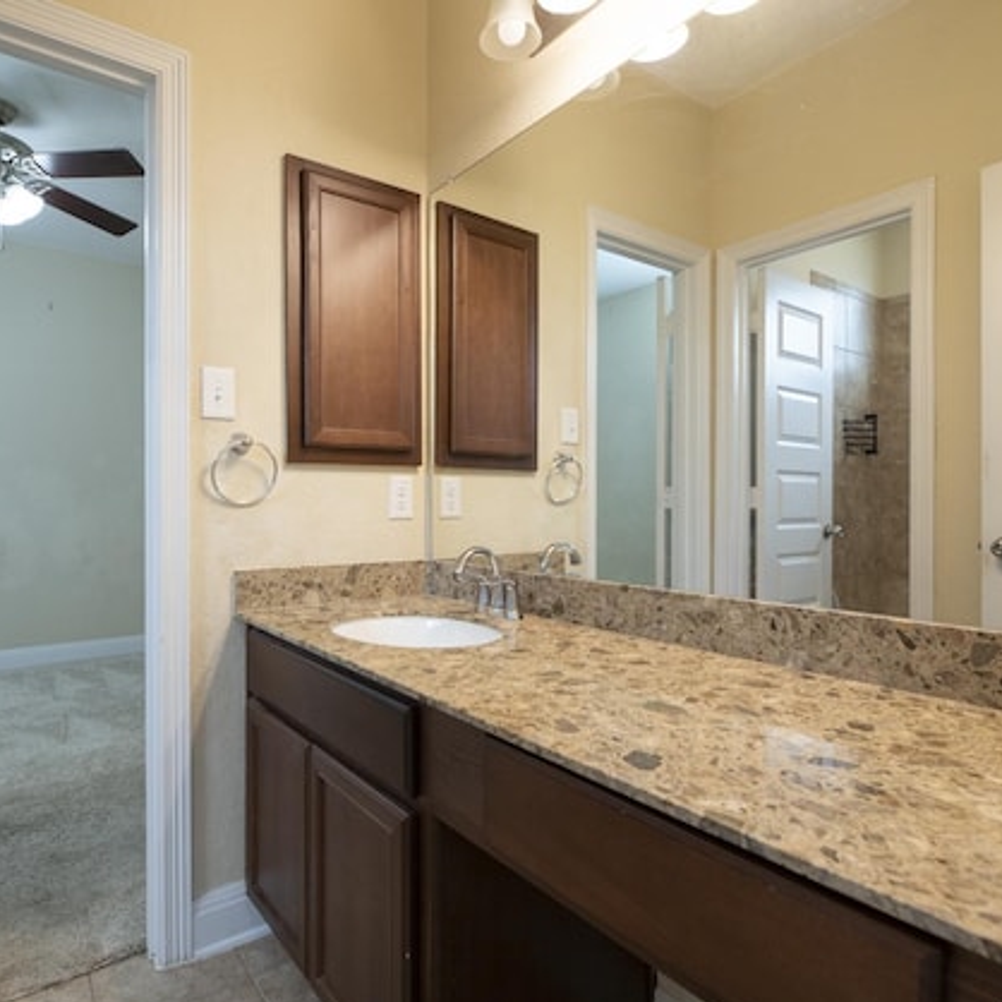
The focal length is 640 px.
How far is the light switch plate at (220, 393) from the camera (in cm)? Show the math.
Opposite edges: (218, 366), (218, 420)
Physical span ~ 12.9 cm
Span in pixels = 420 - 366 = 54 px
Depth = focal length * physical span / span in pixels = 640 * 12.9 / 54 = 152.9 cm
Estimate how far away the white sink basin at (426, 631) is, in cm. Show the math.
Opposite edges: (331, 632), (502, 633)
Physical span ~ 40.0 cm
Span in pixels = sqrt((502 - 331)**2 + (633 - 632)**2) = 171 px
Depth = focal length * physical span / span in pixels = 640 * 40.0 / 171 = 149.7 cm
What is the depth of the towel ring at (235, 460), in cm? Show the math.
Opposite edges: (262, 442), (224, 506)
Physical span ~ 18.1 cm
Span in pixels = sqrt((262 - 224)**2 + (506 - 442)**2) = 74 px
Depth = focal length * physical span / span in pixels = 640 * 18.1 / 74 = 156.5 cm
